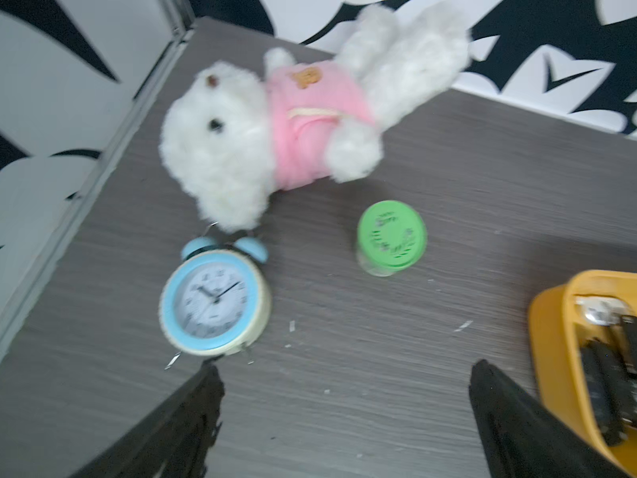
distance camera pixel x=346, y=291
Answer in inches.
Somewhere near 11.5 in.
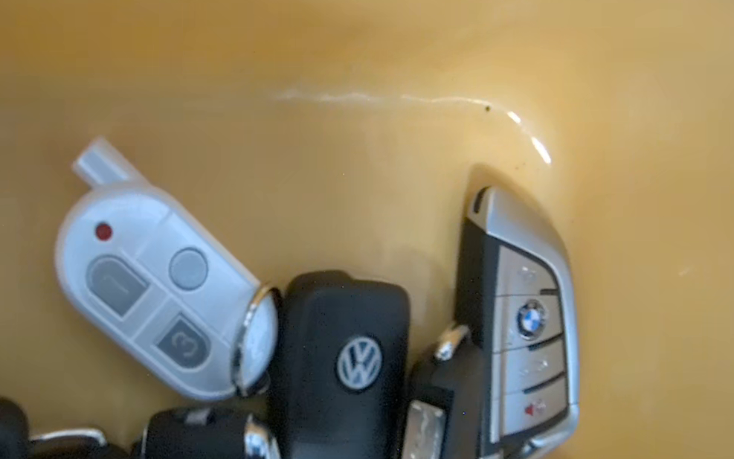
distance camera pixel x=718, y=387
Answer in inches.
Somewhere near 5.2 in.
